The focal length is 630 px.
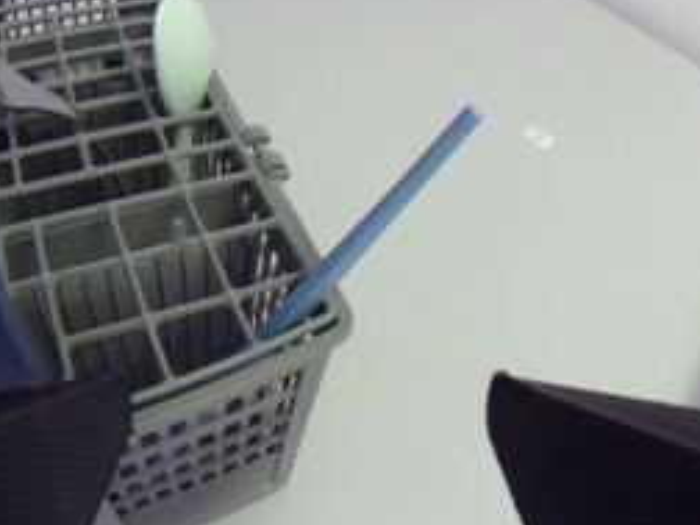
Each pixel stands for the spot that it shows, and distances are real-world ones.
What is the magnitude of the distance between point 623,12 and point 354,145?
38.8 cm

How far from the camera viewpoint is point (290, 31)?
1.394ft

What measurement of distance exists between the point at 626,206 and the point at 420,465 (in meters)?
0.222

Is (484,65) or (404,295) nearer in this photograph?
(404,295)

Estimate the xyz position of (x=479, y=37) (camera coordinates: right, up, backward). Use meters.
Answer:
(0.103, 0.175, -0.465)

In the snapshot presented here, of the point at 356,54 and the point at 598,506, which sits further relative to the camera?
the point at 356,54

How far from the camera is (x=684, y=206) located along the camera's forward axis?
1.244 feet

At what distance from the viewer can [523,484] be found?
0.093m

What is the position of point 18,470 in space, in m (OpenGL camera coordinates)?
(-0.039, -0.026, -0.065)

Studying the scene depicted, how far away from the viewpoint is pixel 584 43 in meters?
0.496

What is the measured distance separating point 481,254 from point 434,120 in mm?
107

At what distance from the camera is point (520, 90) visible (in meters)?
0.427

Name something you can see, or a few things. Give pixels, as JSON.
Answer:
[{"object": "blue stick", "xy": [376, 220]}]

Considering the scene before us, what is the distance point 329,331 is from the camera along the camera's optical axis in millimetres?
152

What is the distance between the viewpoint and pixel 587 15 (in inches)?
21.02

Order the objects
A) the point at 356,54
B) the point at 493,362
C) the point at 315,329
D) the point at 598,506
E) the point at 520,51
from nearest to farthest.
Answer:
the point at 598,506 → the point at 315,329 → the point at 493,362 → the point at 356,54 → the point at 520,51

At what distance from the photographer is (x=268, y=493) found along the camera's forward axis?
222 millimetres

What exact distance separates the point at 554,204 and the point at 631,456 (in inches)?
12.08
